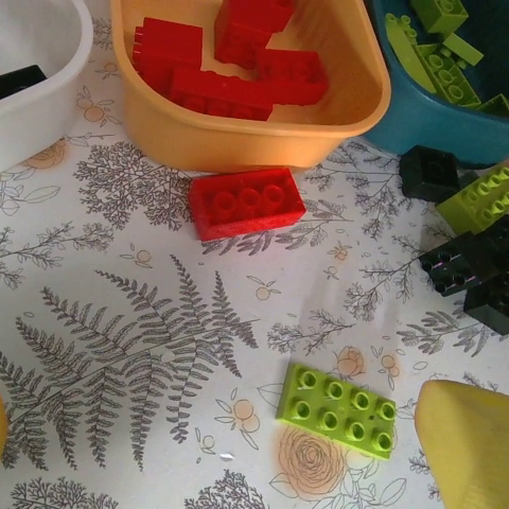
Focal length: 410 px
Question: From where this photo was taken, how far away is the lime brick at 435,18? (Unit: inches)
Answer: 15 in

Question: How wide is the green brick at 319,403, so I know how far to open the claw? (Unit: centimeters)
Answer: 3 cm

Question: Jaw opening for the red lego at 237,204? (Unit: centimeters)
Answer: 4 cm

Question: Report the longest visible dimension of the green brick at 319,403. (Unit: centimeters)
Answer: 6 cm

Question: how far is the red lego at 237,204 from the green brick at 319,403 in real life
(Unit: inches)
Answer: 5 in

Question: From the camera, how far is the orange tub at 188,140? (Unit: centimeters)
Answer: 22 cm

